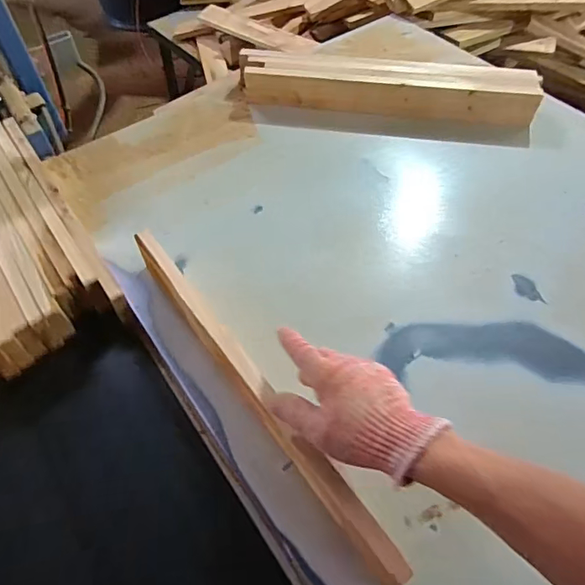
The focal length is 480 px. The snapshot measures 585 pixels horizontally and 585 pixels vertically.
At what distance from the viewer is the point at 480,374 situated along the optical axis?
62.1 cm

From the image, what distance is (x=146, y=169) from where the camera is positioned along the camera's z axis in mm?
779

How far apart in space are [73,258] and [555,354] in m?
0.62

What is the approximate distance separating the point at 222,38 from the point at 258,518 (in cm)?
136.8

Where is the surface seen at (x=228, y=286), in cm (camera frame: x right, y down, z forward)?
(-9.5, -1.2, 71.9)

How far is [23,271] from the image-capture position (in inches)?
23.93

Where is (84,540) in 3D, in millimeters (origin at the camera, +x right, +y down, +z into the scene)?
(-215, 251, 526)

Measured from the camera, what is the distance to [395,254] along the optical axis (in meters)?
0.72

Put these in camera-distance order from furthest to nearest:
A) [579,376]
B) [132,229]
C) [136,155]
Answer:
[136,155] → [132,229] → [579,376]

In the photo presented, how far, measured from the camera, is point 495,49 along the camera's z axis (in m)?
1.16

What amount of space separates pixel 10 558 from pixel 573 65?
157.6 cm

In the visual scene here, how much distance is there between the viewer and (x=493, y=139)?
0.84 meters

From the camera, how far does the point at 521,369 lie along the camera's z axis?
610mm

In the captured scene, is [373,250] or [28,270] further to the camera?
[373,250]

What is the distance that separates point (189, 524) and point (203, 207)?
43.0 centimetres

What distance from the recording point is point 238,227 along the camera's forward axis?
2.415 ft

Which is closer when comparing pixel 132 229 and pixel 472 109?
pixel 132 229

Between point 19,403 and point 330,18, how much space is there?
119.5cm

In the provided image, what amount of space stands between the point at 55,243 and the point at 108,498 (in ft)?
1.06

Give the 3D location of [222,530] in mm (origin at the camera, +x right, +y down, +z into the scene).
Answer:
(-72, 241, 528)

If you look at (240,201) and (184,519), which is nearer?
(184,519)

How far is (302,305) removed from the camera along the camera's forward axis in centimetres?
72.6

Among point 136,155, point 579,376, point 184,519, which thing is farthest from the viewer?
point 136,155
